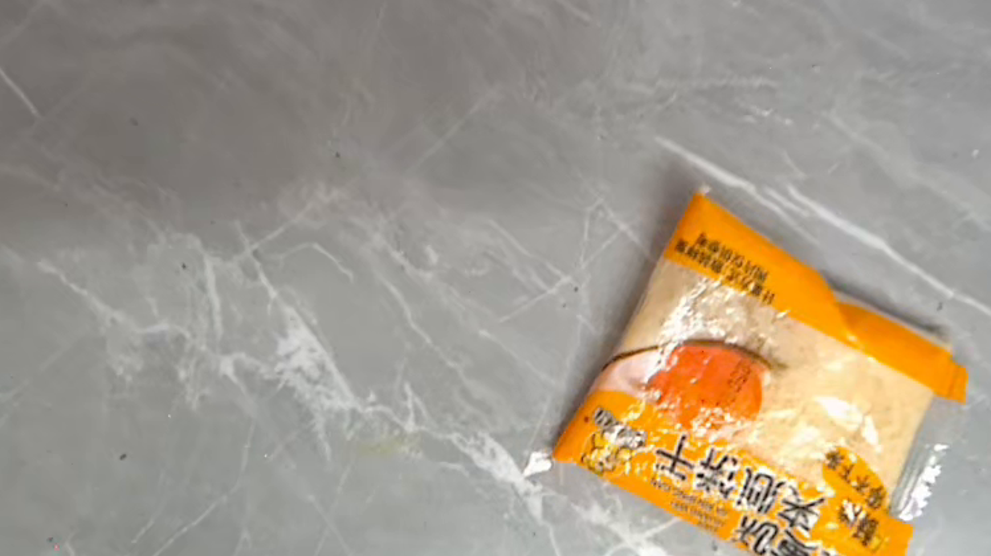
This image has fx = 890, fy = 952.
Width of the orange-yellow snack packet please. Use inches.
3.3 inches
From the camera, how far is the orange-yellow snack packet, in inches?
9.2 inches
